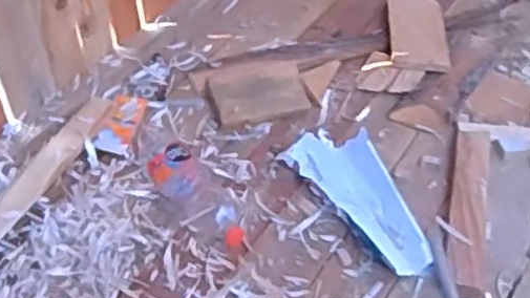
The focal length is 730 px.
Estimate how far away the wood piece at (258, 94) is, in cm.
118.8
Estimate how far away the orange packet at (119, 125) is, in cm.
114.4
